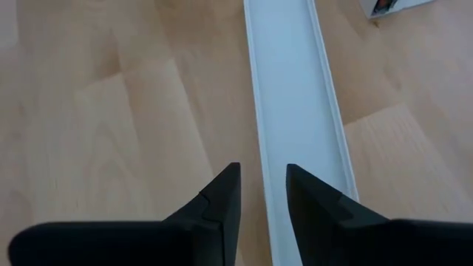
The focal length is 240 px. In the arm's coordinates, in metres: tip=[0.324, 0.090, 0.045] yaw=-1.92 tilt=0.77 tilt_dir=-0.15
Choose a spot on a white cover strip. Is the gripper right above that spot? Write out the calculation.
White cover strip: at (301, 136)
Spot straight below the gripper: (267, 189)
Offset right in the picture ≈ 0.023 m
Offset up in the picture ≈ 0.034 m
Picture right, in the arm's axes = (cos(yaw), sin(yaw)) = (cos(-1.92), sin(-1.92)) = (-0.342, -0.940)
Picture up, in the arm's axes = (-sin(yaw), cos(yaw)) = (0.940, -0.342)
Move = offset right × picture right + offset up × picture up = 0.023 × (-0.342, -0.940) + 0.034 × (0.940, -0.342) = (0.024, -0.033) m
Goal = tip + move = (0.324, 0.090) + (0.024, -0.033) = (0.348, 0.057) m
Distance to move = √(0.024² + (-0.033)²) = 0.041 m
Lined up (within 0.02 m)? 0.041 ≥ 0.02, so no
